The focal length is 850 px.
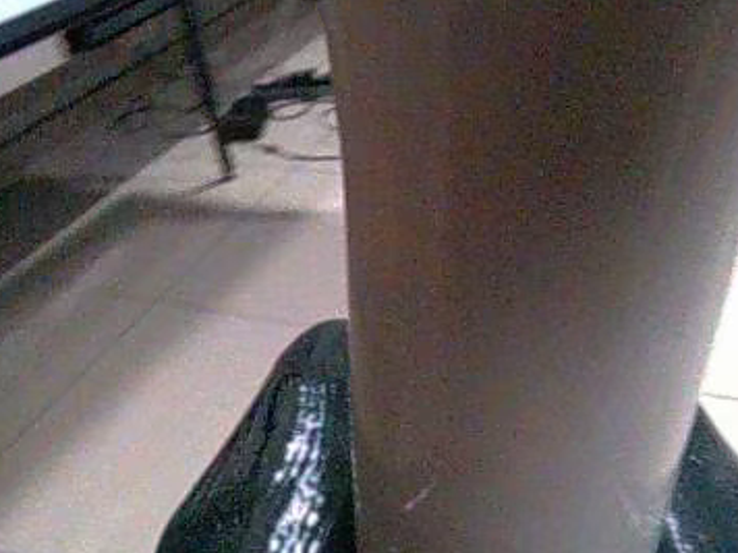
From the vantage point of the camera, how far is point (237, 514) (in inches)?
2.36

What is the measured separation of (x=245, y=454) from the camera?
0.217 ft

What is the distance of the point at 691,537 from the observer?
0.188ft

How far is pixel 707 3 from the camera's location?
0.05 metres

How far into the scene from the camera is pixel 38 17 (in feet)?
2.09

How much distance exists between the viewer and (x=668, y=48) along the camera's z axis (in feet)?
0.15
